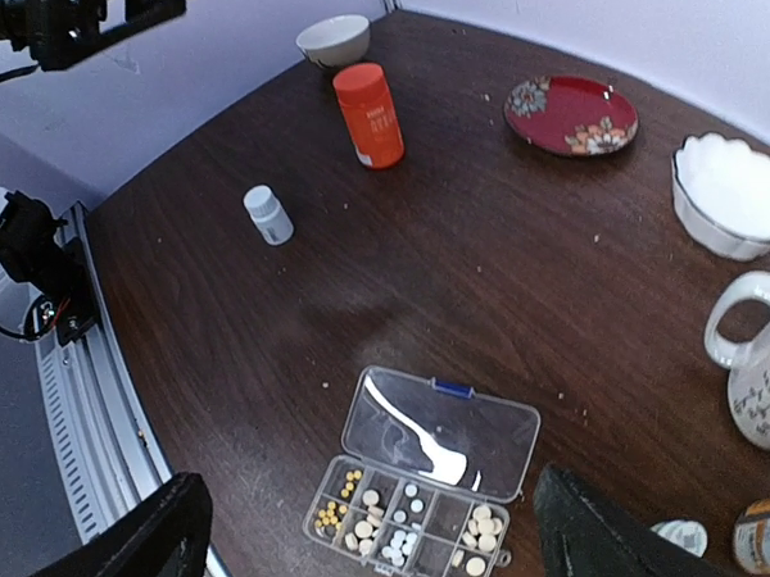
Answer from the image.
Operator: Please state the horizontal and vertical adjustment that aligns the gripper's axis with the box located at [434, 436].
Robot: The gripper should go 4.6 centimetres right and 13.7 centimetres down.
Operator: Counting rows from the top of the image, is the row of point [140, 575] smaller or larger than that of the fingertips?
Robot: The row number is larger for point [140, 575].
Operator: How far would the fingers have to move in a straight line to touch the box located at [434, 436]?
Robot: I estimate 21.2 centimetres.
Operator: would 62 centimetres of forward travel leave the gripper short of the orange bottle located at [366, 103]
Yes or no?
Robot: no
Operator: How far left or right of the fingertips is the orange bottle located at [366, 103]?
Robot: Best guess: 0.2 centimetres left.
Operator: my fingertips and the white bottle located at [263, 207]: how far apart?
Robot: Roughly 34.7 centimetres.
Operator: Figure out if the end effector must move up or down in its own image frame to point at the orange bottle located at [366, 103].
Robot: Up, in its own frame.
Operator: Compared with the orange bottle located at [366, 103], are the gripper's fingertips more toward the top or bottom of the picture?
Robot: The gripper's fingertips are nearer the bottom of the picture than the orange bottle located at [366, 103].
